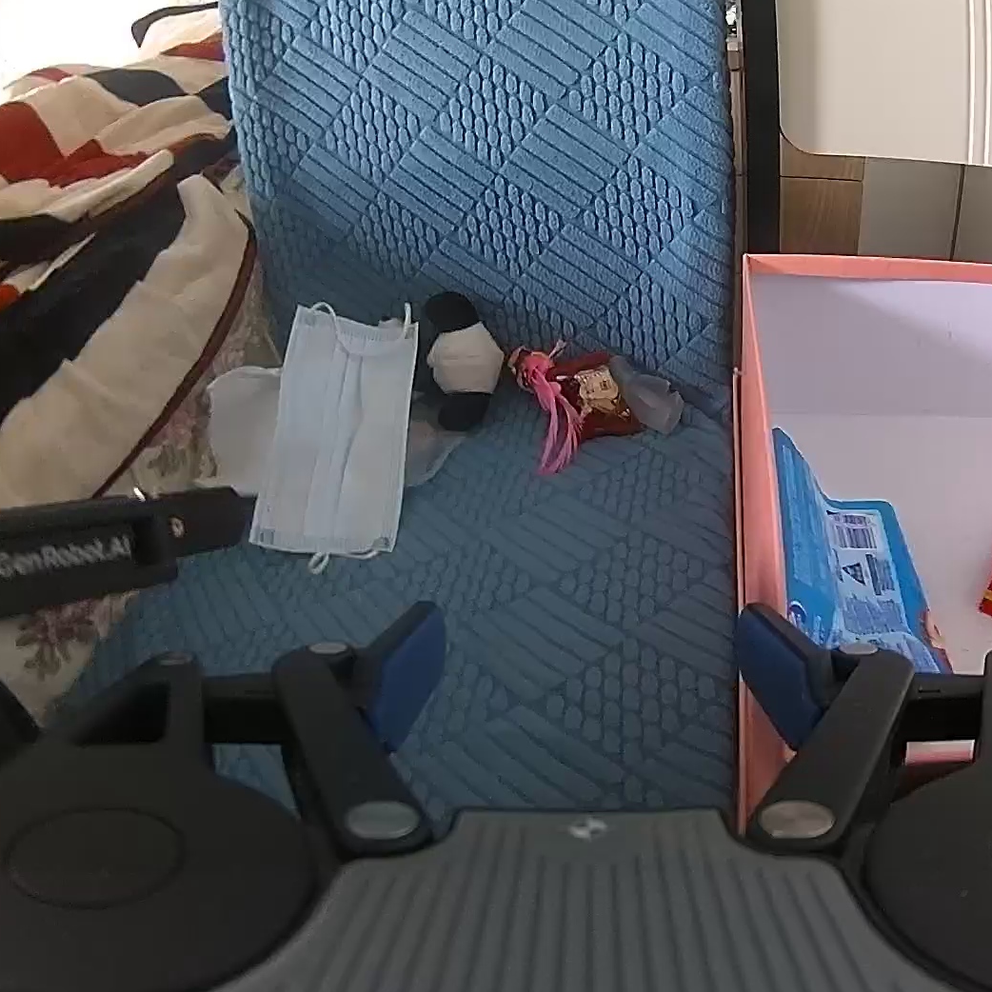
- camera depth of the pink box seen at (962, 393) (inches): 18
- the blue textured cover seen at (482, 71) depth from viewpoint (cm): 41
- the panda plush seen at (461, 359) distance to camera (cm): 49
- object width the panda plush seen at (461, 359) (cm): 6
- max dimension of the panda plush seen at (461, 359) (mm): 96
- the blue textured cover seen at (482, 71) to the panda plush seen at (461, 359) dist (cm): 20
